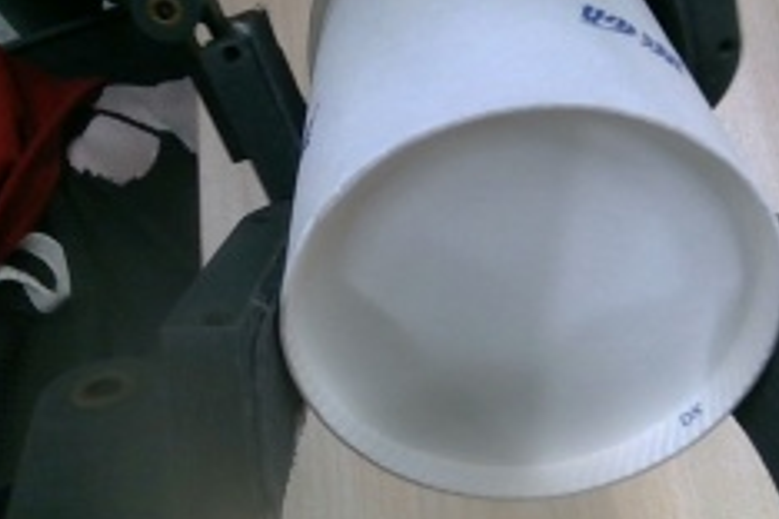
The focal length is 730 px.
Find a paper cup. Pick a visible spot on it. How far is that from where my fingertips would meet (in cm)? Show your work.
Where the fingertips would meet: at (501, 247), depth ≈ 11.2 cm
Paper cup: at (537, 274), depth ≈ 6.9 cm
Forward = object depth − fingertip depth = 6.9 − 11.2 = -4.3 cm
Right of the fingertips ≈ 0.0 cm
Down from the fingertips ≈ 0.0 cm
Straight-line distance = √(forward² + right² + down²) = √((-4.3)² + 0.0² + 0.0²) = 4.3 cm
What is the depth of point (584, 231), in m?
0.068
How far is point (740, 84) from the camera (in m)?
0.185
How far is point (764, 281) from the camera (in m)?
0.072
